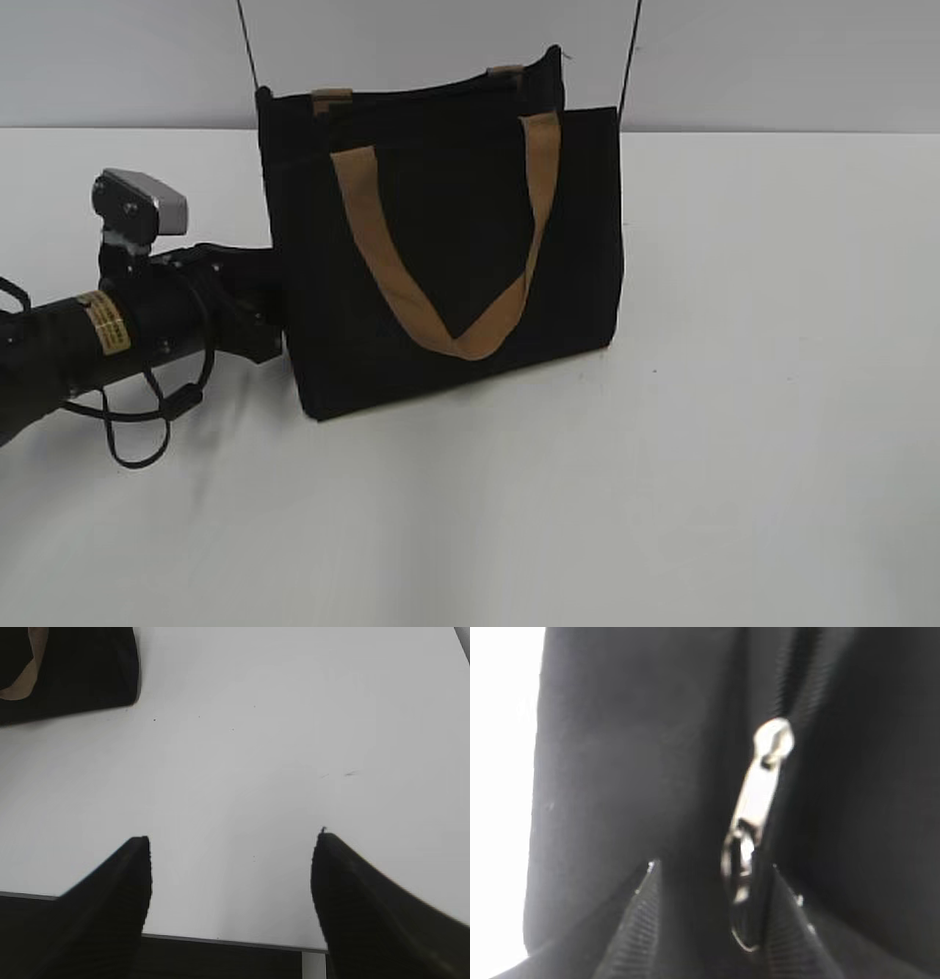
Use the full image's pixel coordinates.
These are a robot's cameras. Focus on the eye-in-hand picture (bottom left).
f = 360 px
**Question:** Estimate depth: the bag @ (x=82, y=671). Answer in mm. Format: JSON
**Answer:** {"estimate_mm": 398}

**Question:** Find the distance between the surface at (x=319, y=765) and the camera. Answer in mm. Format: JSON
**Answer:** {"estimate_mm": 378}

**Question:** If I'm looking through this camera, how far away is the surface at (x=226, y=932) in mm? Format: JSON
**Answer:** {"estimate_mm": 296}

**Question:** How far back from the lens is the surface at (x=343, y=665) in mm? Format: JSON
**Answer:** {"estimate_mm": 453}

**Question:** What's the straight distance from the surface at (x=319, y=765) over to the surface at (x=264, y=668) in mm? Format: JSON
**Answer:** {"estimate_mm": 158}

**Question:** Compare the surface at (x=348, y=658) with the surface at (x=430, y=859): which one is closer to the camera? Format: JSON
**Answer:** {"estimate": "surface at (x=430, y=859)"}

